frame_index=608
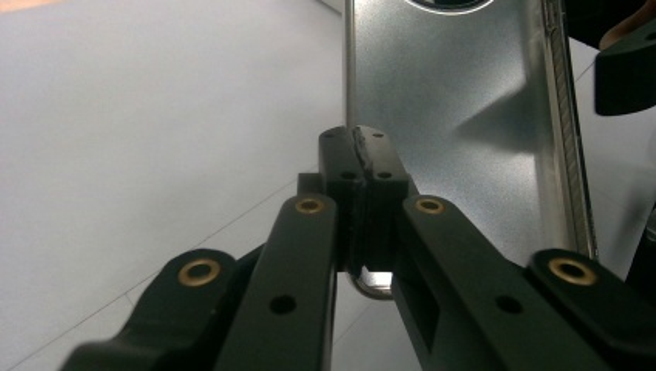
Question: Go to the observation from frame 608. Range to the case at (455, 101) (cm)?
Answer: 15.5 cm

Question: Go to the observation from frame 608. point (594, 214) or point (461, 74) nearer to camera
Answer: point (461, 74)

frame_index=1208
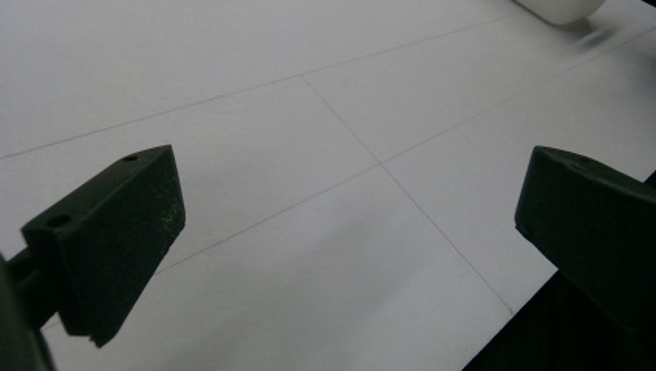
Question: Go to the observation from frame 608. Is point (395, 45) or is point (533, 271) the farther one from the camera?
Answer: point (395, 45)

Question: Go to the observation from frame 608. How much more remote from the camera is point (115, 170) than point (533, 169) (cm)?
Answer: 7.1 cm

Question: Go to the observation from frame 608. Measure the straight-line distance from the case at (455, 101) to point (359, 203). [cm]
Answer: 9.5 cm

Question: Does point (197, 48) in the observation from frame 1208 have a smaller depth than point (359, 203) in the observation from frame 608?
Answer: no

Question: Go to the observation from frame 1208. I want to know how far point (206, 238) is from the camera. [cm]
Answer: 16.1 cm

